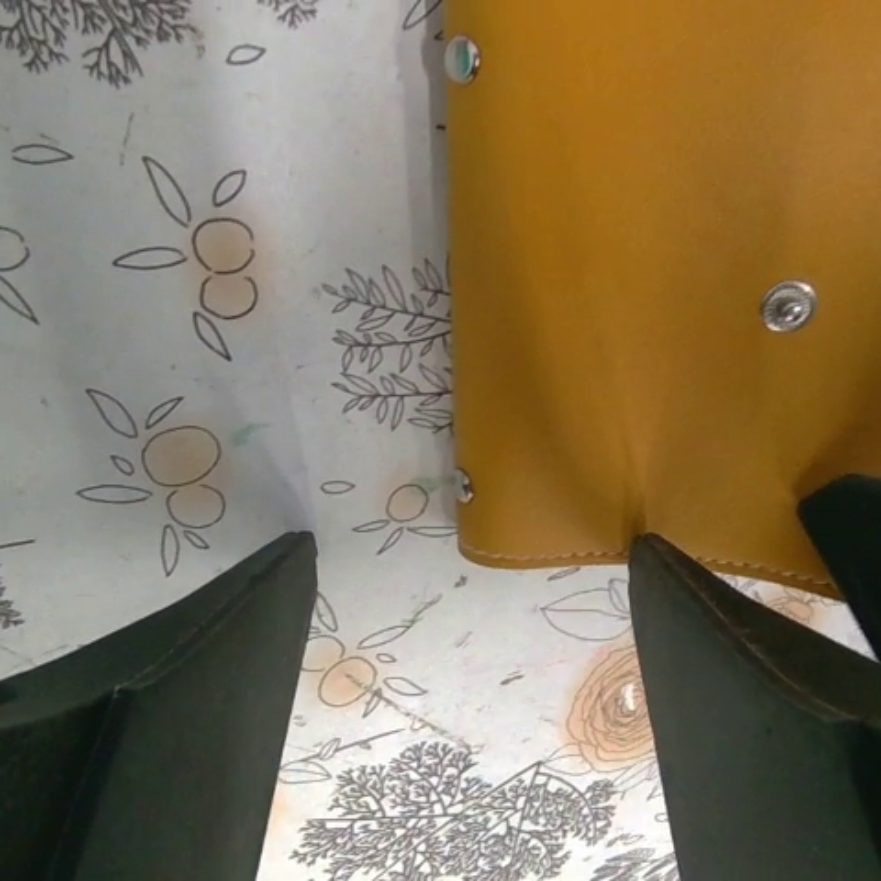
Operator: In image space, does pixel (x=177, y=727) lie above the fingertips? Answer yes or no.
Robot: No.
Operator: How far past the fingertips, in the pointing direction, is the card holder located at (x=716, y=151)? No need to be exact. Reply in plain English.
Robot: To be level with the card holder, the gripper must still advance 3 centimetres.
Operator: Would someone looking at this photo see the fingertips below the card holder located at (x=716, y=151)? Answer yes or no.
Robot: Yes.
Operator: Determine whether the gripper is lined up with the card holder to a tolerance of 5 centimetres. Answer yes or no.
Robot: No
